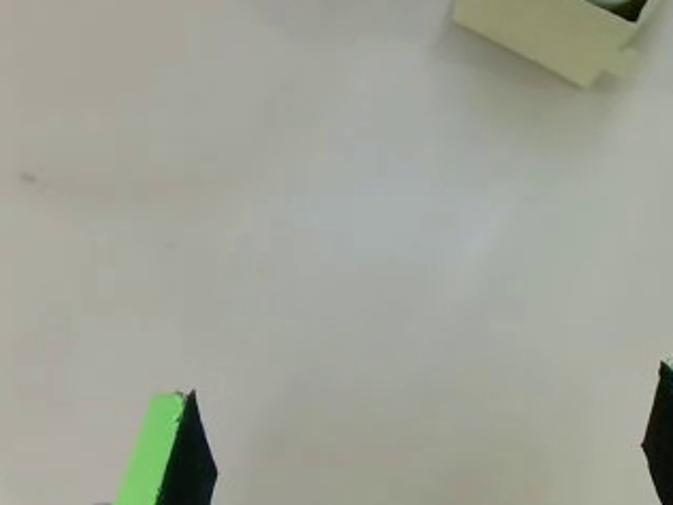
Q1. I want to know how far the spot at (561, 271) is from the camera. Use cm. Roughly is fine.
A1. I'd estimate 38 cm.

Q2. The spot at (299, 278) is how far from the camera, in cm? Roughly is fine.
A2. The camera is 39 cm from the spot at (299, 278).

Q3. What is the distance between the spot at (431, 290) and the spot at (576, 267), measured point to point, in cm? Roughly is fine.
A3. Around 8 cm, point to point.

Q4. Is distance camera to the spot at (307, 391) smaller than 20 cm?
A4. no

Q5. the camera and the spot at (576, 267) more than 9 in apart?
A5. yes

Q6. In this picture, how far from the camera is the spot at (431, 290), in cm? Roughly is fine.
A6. Estimated at 39 cm.

